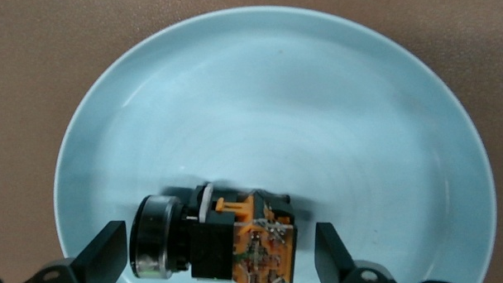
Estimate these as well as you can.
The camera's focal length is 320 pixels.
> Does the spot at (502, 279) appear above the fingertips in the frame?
No.
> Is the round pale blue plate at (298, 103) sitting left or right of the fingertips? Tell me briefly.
In this image, the round pale blue plate at (298, 103) sits on the gripper's right.
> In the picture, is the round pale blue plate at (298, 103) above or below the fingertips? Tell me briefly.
The round pale blue plate at (298, 103) appears above the fingertips in the picture.
